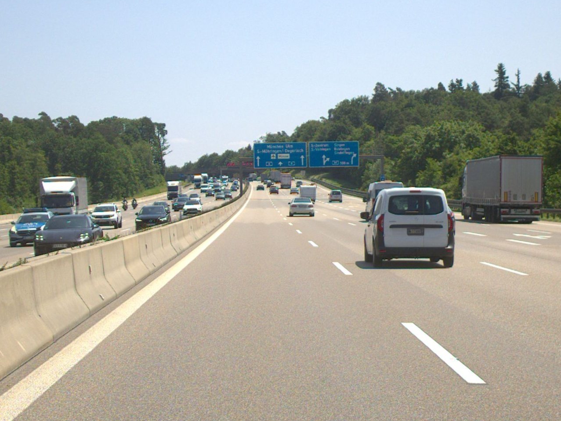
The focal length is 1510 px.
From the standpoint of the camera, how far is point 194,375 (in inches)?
509

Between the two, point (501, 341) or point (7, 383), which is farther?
point (501, 341)

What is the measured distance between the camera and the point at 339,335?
16.9 m

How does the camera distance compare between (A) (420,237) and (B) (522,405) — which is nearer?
(B) (522,405)

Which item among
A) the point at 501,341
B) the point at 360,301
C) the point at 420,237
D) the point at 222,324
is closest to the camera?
the point at 501,341

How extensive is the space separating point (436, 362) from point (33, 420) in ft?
16.0

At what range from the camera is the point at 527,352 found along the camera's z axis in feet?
49.4

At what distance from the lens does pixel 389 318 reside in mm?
19120

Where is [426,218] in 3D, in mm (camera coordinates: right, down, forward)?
(3108, 174, 32073)

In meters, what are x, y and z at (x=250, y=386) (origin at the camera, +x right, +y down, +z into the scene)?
(-0.25, 1.43, 12.27)

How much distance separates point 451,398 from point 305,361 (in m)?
2.81

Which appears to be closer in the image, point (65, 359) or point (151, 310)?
point (65, 359)

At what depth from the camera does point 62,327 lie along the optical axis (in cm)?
1583

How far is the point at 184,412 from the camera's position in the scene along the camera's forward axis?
1081 cm

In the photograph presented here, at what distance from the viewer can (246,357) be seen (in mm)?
14456

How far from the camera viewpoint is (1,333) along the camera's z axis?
13069mm

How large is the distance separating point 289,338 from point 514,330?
2.83 meters

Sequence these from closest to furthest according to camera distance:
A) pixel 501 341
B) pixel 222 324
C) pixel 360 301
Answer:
1. pixel 501 341
2. pixel 222 324
3. pixel 360 301

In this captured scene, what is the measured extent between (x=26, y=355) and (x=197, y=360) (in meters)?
1.73

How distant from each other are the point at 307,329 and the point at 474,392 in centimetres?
569

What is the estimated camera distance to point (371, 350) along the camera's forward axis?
601 inches

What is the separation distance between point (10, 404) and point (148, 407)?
40.7 inches

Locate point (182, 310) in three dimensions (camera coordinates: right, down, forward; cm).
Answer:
(-132, 135, 2035)
